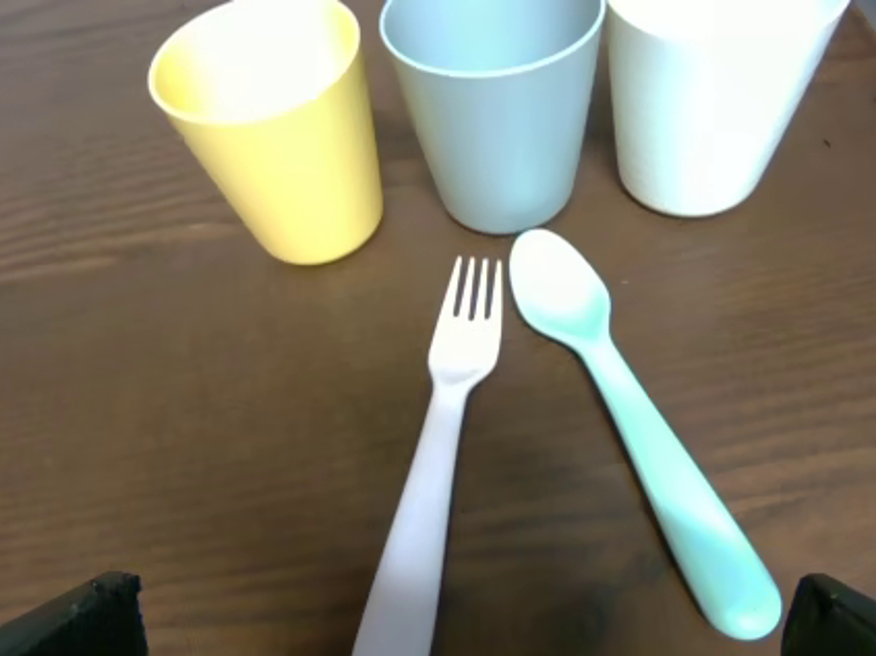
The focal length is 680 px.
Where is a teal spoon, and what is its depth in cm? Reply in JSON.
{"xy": [647, 448], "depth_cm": 21.3}
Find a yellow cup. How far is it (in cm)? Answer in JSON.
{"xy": [274, 125], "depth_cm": 21.8}
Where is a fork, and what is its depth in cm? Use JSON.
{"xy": [431, 497], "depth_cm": 21.9}
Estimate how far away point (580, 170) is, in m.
0.30
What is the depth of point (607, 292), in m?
0.26
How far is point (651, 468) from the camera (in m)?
0.21
